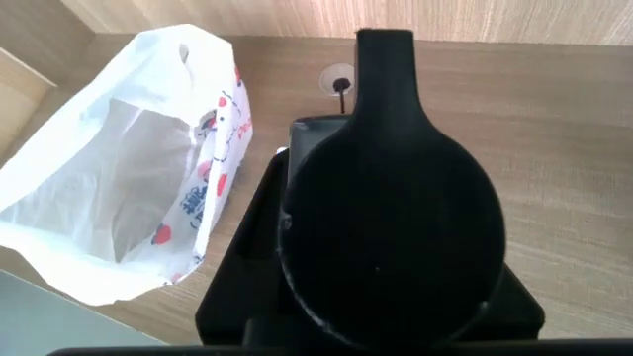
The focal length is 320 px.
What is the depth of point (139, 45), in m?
0.35
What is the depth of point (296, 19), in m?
0.49
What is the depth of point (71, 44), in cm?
63.6
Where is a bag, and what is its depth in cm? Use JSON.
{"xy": [117, 177], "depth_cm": 47.3}
